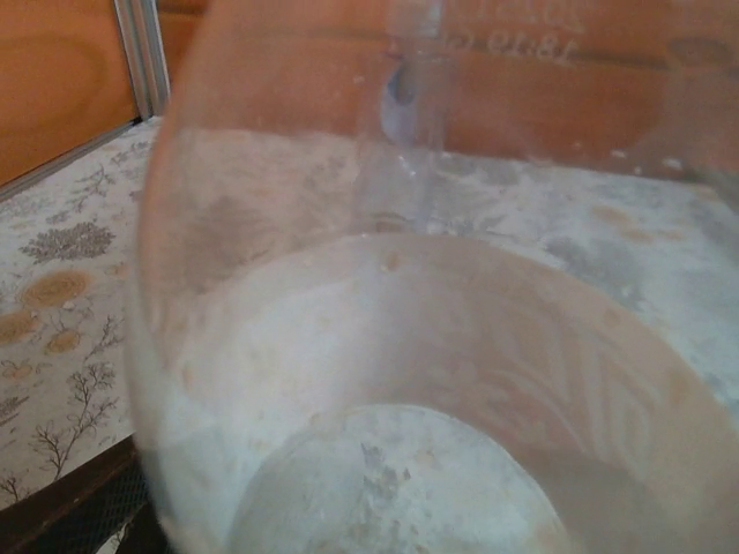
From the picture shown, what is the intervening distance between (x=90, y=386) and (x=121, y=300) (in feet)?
0.24

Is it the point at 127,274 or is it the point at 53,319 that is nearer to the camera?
the point at 53,319

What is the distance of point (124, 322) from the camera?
281 millimetres

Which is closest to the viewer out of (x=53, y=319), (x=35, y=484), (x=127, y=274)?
(x=35, y=484)

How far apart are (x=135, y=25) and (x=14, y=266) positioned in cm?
40.2

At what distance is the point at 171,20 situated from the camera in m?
0.58

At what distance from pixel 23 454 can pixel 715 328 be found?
1.428ft

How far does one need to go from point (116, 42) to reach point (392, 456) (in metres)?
0.62

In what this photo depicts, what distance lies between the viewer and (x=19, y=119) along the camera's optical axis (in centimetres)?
45.1

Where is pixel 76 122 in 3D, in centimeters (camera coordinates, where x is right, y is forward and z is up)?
(-34.4, 52.3, 18.0)

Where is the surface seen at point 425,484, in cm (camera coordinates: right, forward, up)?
(2.6, 21.1, -9.8)

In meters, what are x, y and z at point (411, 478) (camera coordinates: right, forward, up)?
(0.020, 0.213, -0.096)

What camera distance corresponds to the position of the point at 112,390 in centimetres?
23.8

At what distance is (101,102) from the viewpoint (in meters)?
0.56

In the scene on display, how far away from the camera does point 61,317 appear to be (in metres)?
0.28

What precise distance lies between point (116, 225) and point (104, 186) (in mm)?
80

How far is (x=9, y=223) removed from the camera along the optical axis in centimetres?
36.2

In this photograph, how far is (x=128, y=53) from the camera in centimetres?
58.3

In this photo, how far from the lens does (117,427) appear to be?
0.22m

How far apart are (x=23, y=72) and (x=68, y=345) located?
0.35 metres

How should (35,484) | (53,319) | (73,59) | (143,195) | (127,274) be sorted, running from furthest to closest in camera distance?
(73,59), (143,195), (127,274), (53,319), (35,484)

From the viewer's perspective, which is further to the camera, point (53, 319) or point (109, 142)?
point (109, 142)

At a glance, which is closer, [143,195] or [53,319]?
[53,319]
